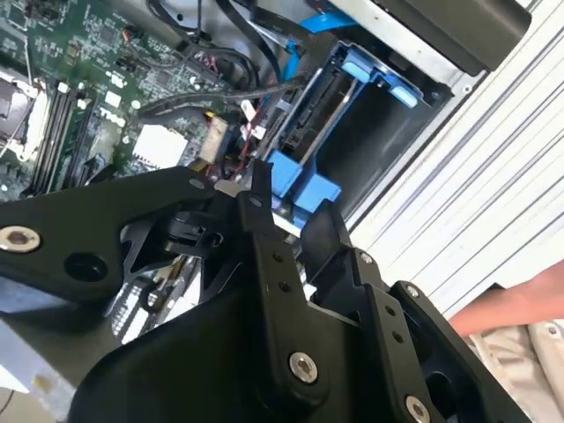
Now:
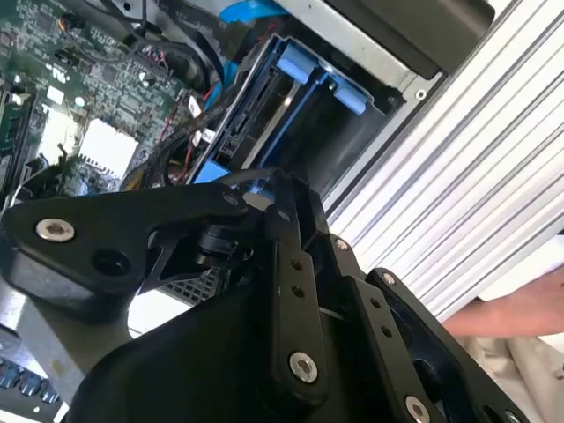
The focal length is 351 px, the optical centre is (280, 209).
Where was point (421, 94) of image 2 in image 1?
[467, 89]
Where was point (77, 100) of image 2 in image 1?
[134, 103]
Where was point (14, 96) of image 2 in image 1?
[79, 101]
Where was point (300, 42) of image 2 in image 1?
[362, 47]
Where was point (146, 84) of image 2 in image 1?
[198, 87]
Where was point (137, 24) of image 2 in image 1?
[190, 32]
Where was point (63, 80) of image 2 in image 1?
[121, 85]
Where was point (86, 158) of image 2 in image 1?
[139, 156]
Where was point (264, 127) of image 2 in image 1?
[326, 121]
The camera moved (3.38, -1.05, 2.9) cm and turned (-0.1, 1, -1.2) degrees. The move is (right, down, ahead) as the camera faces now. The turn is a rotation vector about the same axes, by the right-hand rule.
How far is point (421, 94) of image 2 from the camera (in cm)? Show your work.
Same point in image 1: (467, 89)
Lens distortion: small
Without the rotation = (467, 89) rotated by (0.1, -1, 1.2) degrees = (462, 93)
Parallax in x = 462 - 421 = 41 px
Pixels from centre = 462 - 280 = 182 px
Depth = (focal length * move right - pixels from centre * move ahead) / parallax = (351 * 3.38 - 182 * 2.9) / 41 = (1186.38 - 527.8) / 41 = 658.58 / 41 = 16.1 cm
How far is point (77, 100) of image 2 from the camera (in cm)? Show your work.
Same point in image 1: (134, 103)
Lens distortion: small
Without the rotation = (134, 103) rotated by (0.1, -1, 1.2) degrees = (129, 98)
Parallax in x = 129 - 77 = 52 px
Pixels from centre = 129 - 280 = -151 px
Depth = (focal length * move right - pixels from centre * move ahead) / parallax = (351 * 3.38 - (-151) * 2.9) / 52 = (1186.38 - (-437.9)) / 52 = 1624.28 / 52 = 31.2 cm
